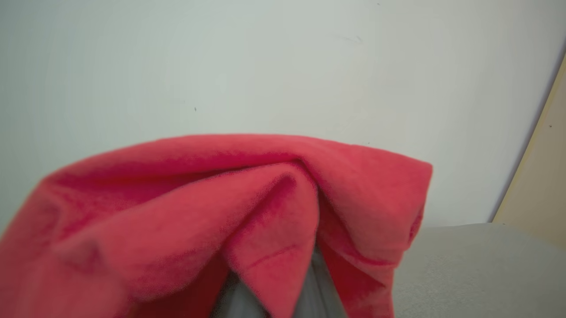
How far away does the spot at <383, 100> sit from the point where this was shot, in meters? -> Close to 0.652 m.
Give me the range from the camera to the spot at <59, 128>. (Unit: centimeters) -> Depth: 50.4 cm.
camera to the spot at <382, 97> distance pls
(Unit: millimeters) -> Roughly 649 mm from the viewpoint.
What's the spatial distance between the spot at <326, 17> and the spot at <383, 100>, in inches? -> Estimated: 11.2 in.
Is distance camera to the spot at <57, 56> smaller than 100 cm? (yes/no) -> Yes
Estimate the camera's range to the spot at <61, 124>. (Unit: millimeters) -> Looks like 503 mm.
